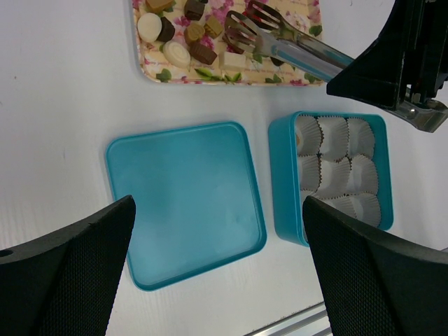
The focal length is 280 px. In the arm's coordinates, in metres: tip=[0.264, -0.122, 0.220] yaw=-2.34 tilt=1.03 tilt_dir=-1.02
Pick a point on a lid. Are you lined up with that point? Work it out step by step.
Lid: pixel (189, 178)
Going straight down, the gripper lands at: (154, 200)
Gap right in the image ≈ 0.044 m
Gap up in the image ≈ 0.028 m
Image right, in the arm's axes = (cos(yaw), sin(yaw)) = (cos(-2.34), sin(-2.34)) = (-0.696, -0.718)
Image up, in the arm's axes = (-sin(yaw), cos(yaw)) = (0.718, -0.696)
Move = gap right × image right + gap up × image up = 0.044 × (-0.696, -0.718) + 0.028 × (0.718, -0.696) = (-0.011, -0.051) m
New position = tip + move = (0.264, -0.122) + (-0.011, -0.051) = (0.253, -0.173) m
Length of the move = √((-0.011)² + (-0.051)²) = 0.052 m
Lined up (within 0.02 m)? 0.052 ≥ 0.02, so no
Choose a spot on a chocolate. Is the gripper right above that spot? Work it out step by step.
Chocolate: pixel (199, 52)
Going straight down, the gripper lands at: (154, 200)
Gap right in the image ≈ 0.047 m
Gap up in the image ≈ 0.189 m
Image right, in the arm's axes = (cos(yaw), sin(yaw)) = (cos(-2.34), sin(-2.34)) = (-0.696, -0.718)
Image up, in the arm's axes = (-sin(yaw), cos(yaw)) = (0.718, -0.696)
Move = gap right × image right + gap up × image up = 0.047 × (-0.696, -0.718) + 0.189 × (0.718, -0.696) = (0.103, -0.165) m
New position = tip + move = (0.264, -0.122) + (0.103, -0.165) = (0.367, -0.287) m
Length of the move = √(0.103² + (-0.165)²) = 0.195 m
Lined up (within 0.02 m)? 0.195 ≥ 0.02, so no
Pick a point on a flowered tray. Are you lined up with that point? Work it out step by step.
Flowered tray: pixel (302, 13)
Going straight down, the gripper lands at: (154, 200)
Gap right in the image ≈ 0.227 m
Gap up in the image ≈ 0.303 m
Image right, in the arm's axes = (cos(yaw), sin(yaw)) = (cos(-2.34), sin(-2.34)) = (-0.696, -0.718)
Image up, in the arm's axes = (-sin(yaw), cos(yaw)) = (0.718, -0.696)
Move = gap right × image right + gap up × image up = 0.227 × (-0.696, -0.718) + 0.303 × (0.718, -0.696) = (0.060, -0.374) m
New position = tip + move = (0.264, -0.122) + (0.060, -0.374) = (0.324, -0.496) m
Length of the move = √(0.060² + (-0.374)²) = 0.379 m
Lined up (within 0.02 m)? 0.379 ≥ 0.02, so no
